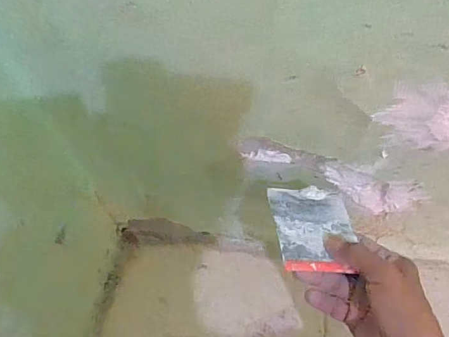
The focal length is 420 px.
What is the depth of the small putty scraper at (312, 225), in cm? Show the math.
Edges: (276, 233), (356, 234)
Physical size ≈ 7.5 cm
Apparent size = sqrt((356 - 276)^2 + (234 - 233)^2) = 80 px
Distance = focal length * physical size / apparent size = 420 * 7.5 / 80 = 39.4 cm
